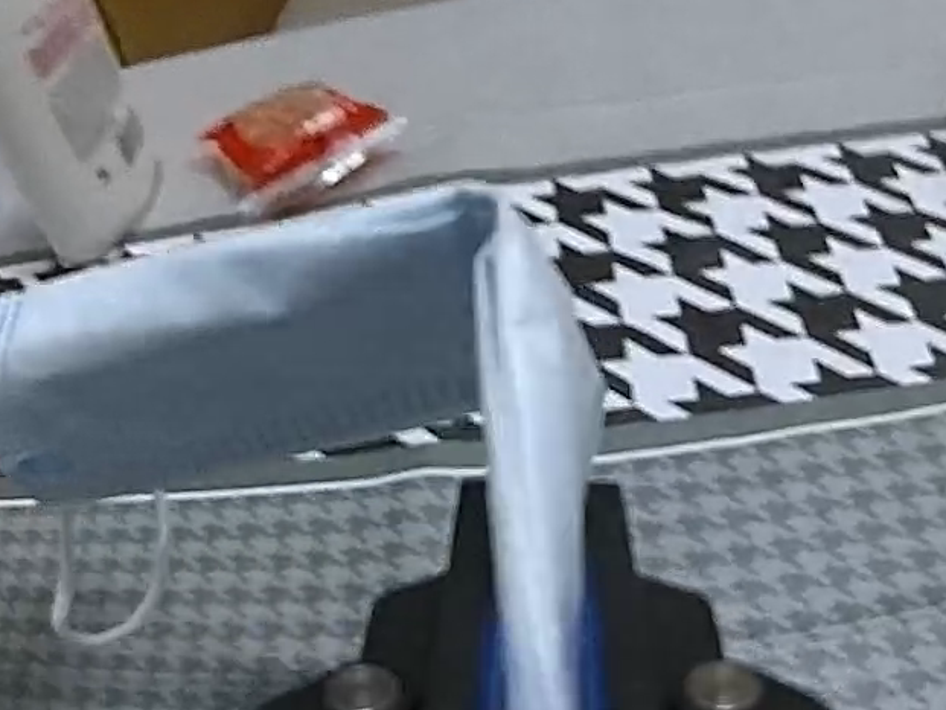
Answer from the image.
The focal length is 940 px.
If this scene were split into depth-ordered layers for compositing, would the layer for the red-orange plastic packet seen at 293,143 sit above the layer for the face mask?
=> no
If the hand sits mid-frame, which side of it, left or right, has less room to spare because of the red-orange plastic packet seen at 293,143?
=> left
